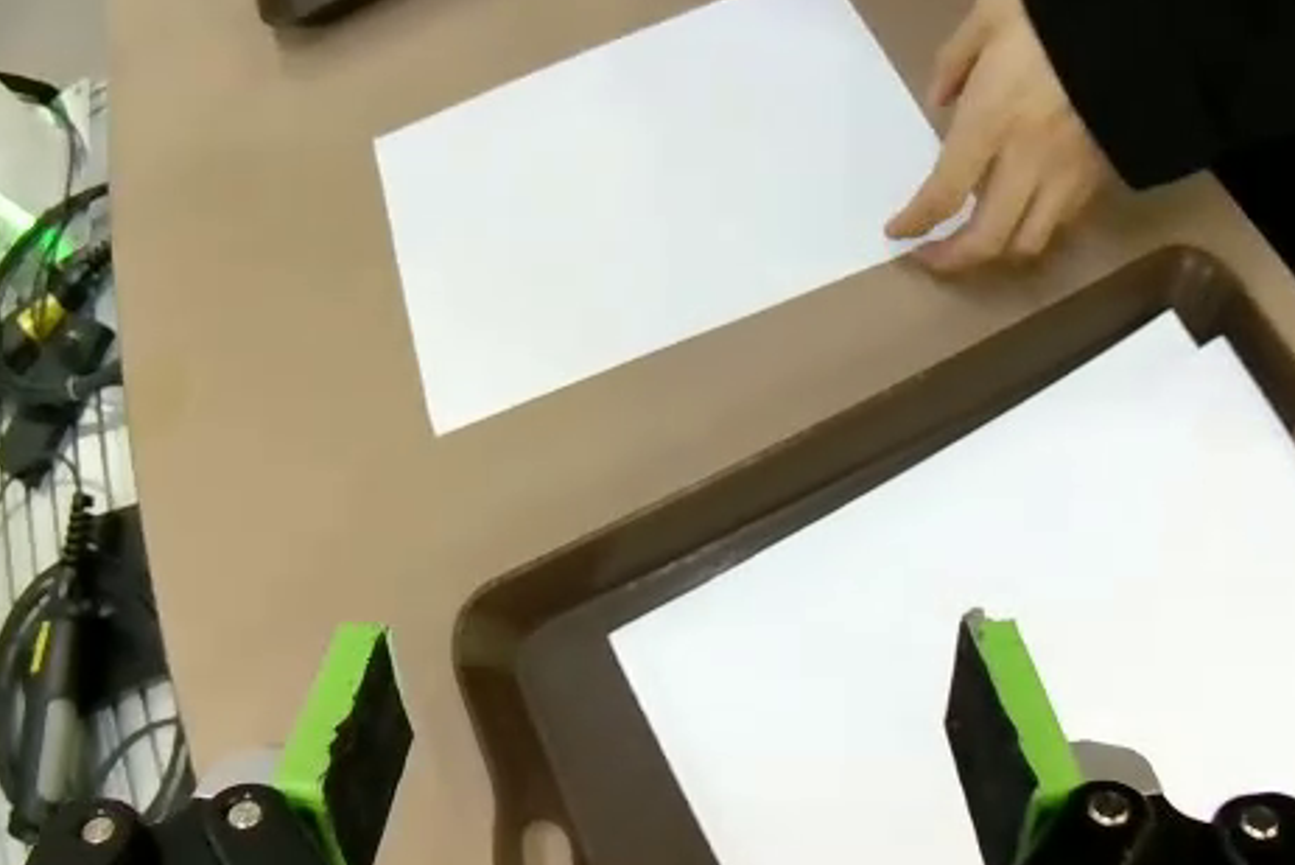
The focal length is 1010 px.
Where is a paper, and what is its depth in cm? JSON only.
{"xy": [711, 166], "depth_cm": 53.0}
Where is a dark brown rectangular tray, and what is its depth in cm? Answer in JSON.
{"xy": [563, 729], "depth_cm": 40.6}
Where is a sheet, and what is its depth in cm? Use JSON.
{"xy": [1209, 631], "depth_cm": 36.7}
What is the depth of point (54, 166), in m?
0.832
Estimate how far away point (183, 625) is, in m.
0.470
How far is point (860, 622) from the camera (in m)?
0.403
